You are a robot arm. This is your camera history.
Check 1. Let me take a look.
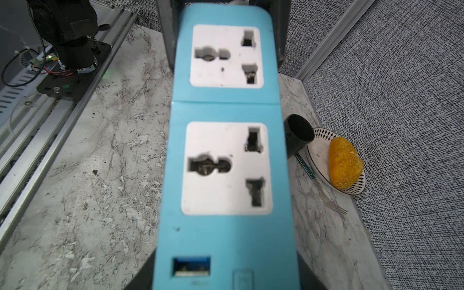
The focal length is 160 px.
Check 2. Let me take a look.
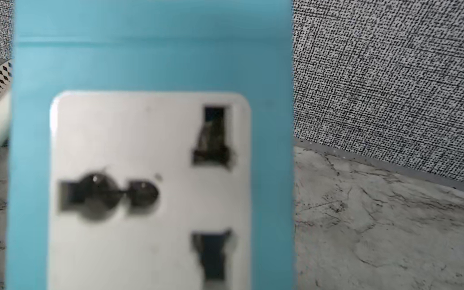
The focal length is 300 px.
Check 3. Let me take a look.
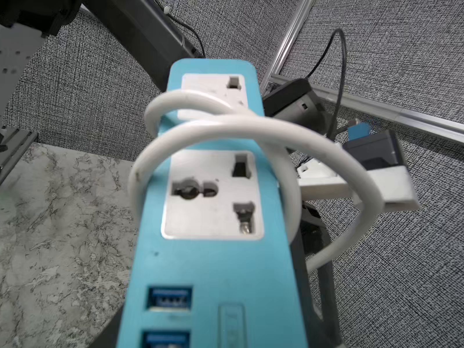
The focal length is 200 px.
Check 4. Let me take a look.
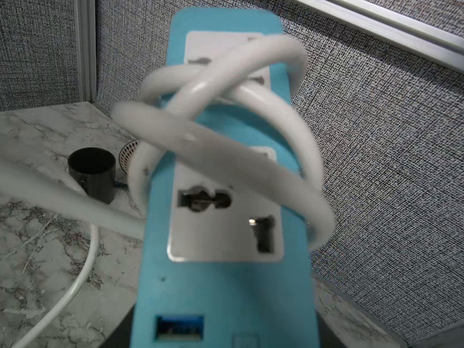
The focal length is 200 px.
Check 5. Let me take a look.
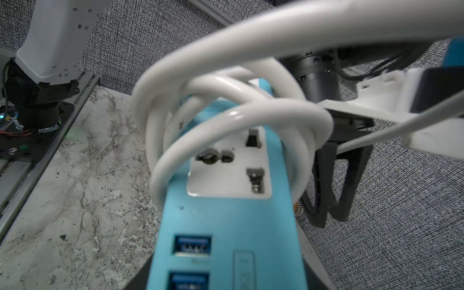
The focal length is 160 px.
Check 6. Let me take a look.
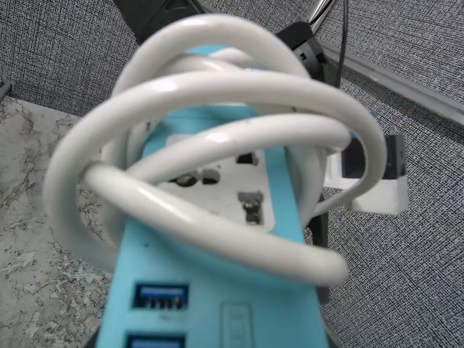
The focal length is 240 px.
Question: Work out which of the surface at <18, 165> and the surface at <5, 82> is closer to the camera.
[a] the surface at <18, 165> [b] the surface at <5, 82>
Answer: [a] the surface at <18, 165>

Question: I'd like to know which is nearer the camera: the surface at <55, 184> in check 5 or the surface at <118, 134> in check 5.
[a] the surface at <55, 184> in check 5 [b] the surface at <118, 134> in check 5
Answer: [a] the surface at <55, 184> in check 5

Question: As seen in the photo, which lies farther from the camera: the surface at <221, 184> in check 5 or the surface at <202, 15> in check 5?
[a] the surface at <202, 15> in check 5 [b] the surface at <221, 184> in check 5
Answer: [a] the surface at <202, 15> in check 5

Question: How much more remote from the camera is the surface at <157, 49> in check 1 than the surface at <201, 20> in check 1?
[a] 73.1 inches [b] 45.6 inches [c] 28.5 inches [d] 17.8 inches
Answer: [d] 17.8 inches

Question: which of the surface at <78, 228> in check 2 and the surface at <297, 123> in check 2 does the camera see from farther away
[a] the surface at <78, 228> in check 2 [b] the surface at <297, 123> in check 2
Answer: [b] the surface at <297, 123> in check 2

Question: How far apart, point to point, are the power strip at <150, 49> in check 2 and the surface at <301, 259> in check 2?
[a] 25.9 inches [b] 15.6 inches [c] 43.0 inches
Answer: [b] 15.6 inches

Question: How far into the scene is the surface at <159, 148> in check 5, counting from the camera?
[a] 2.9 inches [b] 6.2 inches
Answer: [a] 2.9 inches

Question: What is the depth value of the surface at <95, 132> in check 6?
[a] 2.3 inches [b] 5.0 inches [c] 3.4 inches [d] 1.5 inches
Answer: [a] 2.3 inches

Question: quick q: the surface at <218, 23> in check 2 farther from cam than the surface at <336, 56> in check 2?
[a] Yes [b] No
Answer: [b] No

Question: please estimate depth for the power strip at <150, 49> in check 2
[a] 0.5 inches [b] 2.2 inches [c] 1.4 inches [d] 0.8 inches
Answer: [b] 2.2 inches

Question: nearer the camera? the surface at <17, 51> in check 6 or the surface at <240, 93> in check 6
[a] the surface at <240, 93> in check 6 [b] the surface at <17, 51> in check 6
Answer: [a] the surface at <240, 93> in check 6

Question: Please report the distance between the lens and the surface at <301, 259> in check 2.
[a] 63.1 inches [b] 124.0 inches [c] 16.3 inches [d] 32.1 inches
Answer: [c] 16.3 inches

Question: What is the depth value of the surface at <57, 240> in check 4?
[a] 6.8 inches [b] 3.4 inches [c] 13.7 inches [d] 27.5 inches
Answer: [c] 13.7 inches

